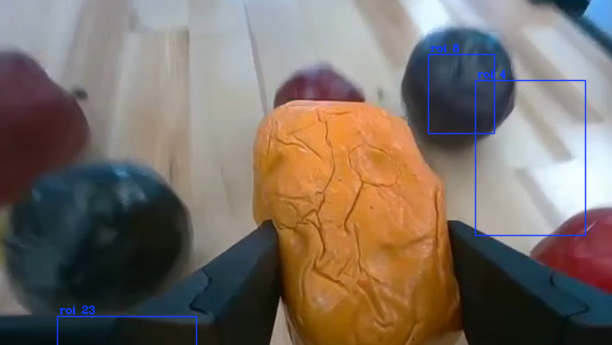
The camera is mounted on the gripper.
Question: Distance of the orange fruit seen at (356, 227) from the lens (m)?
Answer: 0.091 metres.

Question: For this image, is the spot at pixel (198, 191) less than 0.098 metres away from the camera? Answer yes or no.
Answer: No.

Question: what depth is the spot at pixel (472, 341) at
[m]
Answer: 0.085 metres.

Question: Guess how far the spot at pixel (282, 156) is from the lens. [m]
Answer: 0.106 metres.

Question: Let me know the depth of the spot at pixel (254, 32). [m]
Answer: 0.291 metres.

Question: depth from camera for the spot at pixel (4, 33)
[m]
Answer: 0.283 metres.

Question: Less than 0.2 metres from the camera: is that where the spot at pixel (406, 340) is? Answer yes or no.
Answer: Yes.

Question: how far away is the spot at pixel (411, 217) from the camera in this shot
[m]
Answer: 0.094 metres.

